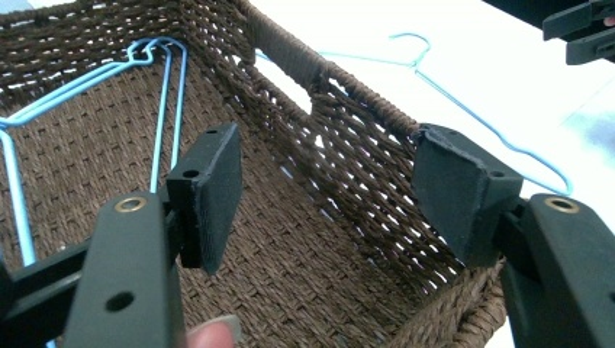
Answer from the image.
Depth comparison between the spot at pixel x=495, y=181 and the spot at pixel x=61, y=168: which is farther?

the spot at pixel x=61, y=168

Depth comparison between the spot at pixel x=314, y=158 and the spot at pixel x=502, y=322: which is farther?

the spot at pixel x=314, y=158

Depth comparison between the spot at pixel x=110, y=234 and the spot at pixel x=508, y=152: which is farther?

the spot at pixel x=508, y=152

